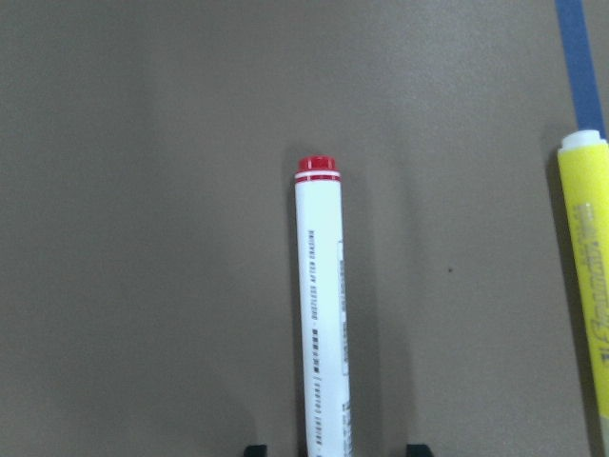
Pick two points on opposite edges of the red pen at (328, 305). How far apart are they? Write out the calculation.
True size ~ 1.5 cm
Endpoints: (300, 307), (345, 305)
Size in pixels = sqrt((345 - 300)**2 + (307 - 305)**2) = 45 px
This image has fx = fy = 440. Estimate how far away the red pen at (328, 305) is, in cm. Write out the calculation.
Depth = focal length * true size / size in pixels = 440 * 1.5 / 45 = 14.7 cm
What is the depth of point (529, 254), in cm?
16.0
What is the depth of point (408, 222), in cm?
16.2
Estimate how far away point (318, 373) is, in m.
0.146
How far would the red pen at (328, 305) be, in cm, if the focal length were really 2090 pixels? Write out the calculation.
Depth = focal length * true size / size in pixels = 2090 * 1.5 / 45 = 69.7 cm
